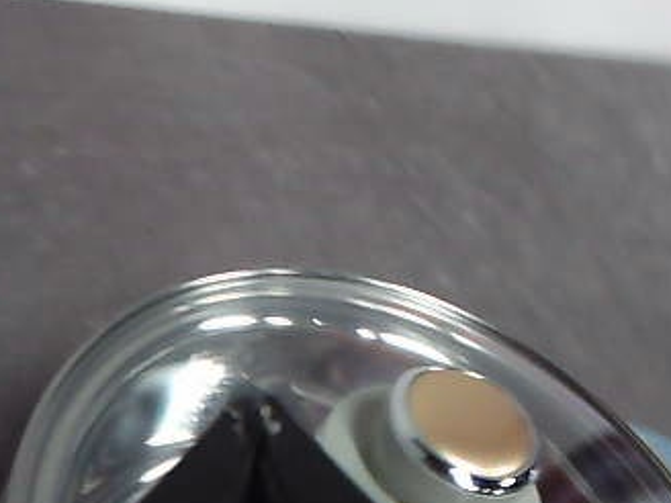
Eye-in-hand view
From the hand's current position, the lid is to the right.
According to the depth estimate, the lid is 36.9 centimeters from the camera.
